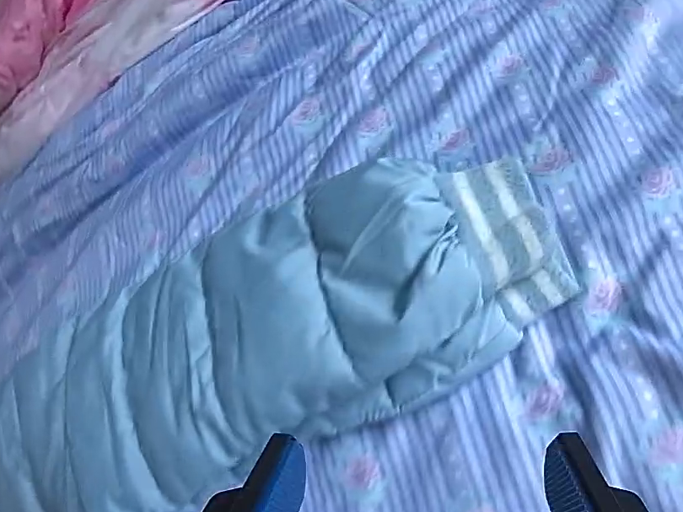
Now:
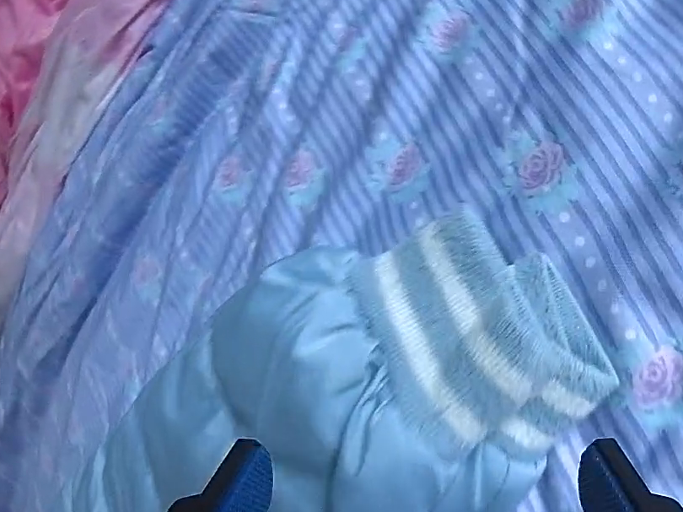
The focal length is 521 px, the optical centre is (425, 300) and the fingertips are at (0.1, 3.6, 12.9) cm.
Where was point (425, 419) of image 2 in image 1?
[480, 256]
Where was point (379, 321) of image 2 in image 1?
[454, 203]
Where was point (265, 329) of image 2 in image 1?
[380, 187]
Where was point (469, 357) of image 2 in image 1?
[512, 228]
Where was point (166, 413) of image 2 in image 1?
[247, 248]
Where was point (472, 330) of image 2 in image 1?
[516, 216]
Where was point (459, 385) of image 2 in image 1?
[503, 242]
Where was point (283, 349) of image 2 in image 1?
[396, 199]
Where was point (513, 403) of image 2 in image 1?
[528, 264]
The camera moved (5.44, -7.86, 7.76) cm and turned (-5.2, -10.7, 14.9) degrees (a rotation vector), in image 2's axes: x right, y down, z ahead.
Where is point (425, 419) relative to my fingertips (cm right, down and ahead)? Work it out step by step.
Same point in image 1: (480, 256)
Lens distortion: small
Corrected for the turn = (480, 256) rotated by (5.2, 10.7, -14.9) degrees = (561, 179)
Parallax in y = 179 - 419 = -240 px
Pixels from centre = 179 - 300 = -121 px
Depth = (focal length * move down - pixels from centre * move ahead) / parallax = (521 * (-7.86) - (-121) * 7.76) / (-240) = (-4095.06 - (-938.96)) / (-240) = -3156.1 / (-240) = 13.2 cm
Right of the camera = (x - centre x) * depth / focal length = (425 - 425) * 13.2 / 521 = 0.0 cm
Down from the camera = (y - centre y) * depth / focal length = (419 - 300) * 13.2 / 521 = 3.0 cm
From the fingertips = (right, down, depth) - fingertips = (0.0, 3.0, 13.2) - (0.1, 3.6, 12.9) = (-0.1, -0.6, 0.3) cm
If I closed now, would that point be between the fingertips? yes
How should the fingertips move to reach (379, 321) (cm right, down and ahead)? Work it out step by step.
Same point in image 1: (454, 203)
Lens distortion: small
Corrected for the turn = (454, 203) rotated by (5.2, 10.7, -14.9) degrees = (521, 133)
Parallax in y = 133 - 321 = -188 px
Pixels from centre = 133 - 300 = -167 px
Depth = (focal length * move down - pixels from centre * move ahead) / parallax = (521 * (-7.86) - (-167) * 7.76) / (-188) = (-4095.06 - (-1295.92)) / (-188) = -2799.14 / (-188) = 14.9 cm
Right of the camera = (x - centre x) * depth / focal length = (379 - 425) * 14.9 / 521 = -1.3 cm
Down from the camera = (y - centre y) * depth / focal length = (321 - 300) * 14.9 / 521 = 0.6 cm
From the fingertips = (right, down, depth) - fingertips = (-1.3, 0.6, 14.9) - (0.1, 3.6, 12.9) = (-1.4, -3.0, 2.0) cm
If I closed now, would that point be between the fingertips? no
